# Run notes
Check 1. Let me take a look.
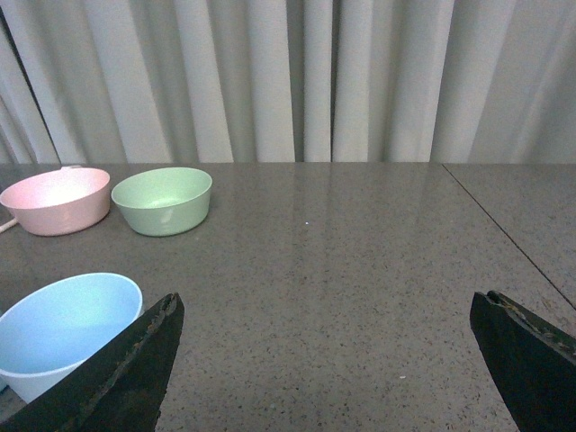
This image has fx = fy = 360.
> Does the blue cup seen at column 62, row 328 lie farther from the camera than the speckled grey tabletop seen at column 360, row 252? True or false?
False.
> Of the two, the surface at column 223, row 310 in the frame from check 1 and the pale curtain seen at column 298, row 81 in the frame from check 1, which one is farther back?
The pale curtain seen at column 298, row 81 in the frame from check 1.
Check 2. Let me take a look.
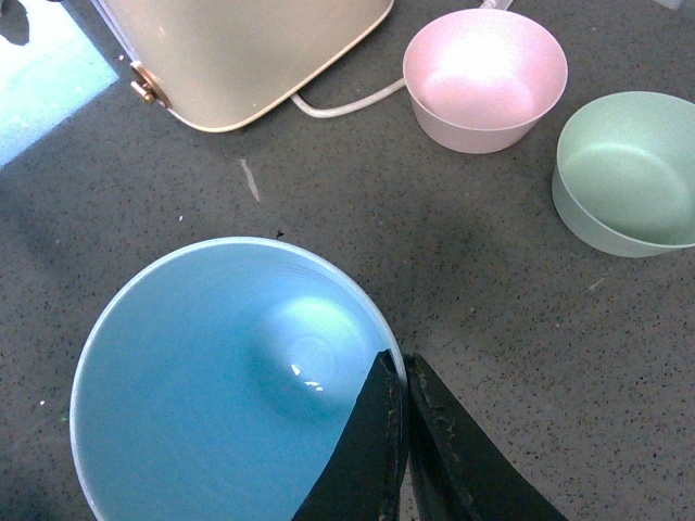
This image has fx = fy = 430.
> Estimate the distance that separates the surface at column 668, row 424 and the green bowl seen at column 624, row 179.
16.7 cm.
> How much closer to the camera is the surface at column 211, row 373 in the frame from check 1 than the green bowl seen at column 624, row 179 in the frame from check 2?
4.8 cm.
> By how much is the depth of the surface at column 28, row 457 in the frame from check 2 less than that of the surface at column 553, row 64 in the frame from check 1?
27.5 cm.
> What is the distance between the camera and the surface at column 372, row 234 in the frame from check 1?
42.2 cm.
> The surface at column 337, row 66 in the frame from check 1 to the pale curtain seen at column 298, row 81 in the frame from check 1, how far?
6.6 cm.
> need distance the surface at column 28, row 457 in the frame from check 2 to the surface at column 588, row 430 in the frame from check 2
36.7 cm.
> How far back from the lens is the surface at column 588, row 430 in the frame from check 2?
26.1 cm.
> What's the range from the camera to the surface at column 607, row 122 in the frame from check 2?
30.5 cm.
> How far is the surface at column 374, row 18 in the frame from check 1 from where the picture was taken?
52.1 cm.
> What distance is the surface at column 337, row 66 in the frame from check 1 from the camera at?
56.0 cm.
